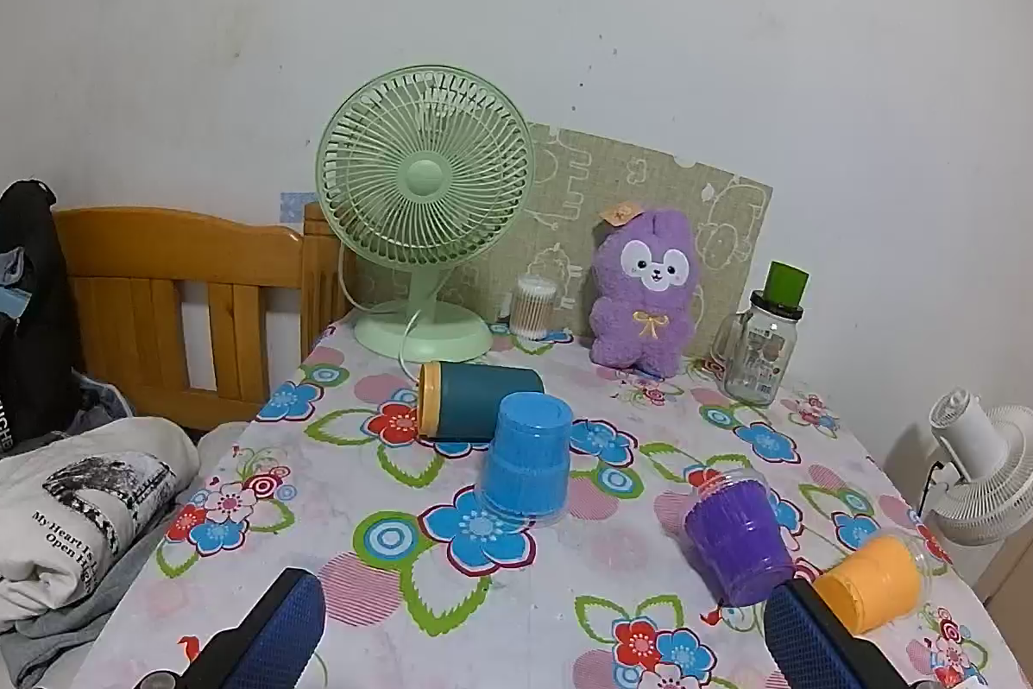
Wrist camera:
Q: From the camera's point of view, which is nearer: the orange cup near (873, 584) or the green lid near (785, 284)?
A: orange cup
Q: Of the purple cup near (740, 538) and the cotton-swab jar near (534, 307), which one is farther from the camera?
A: cotton-swab jar
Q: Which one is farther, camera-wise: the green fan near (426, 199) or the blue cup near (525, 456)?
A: green fan
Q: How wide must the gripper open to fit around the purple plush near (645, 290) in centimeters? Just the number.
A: 13.1
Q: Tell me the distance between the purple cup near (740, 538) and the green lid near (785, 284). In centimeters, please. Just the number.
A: 39.9
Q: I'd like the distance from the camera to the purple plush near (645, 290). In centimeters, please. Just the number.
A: 64.7
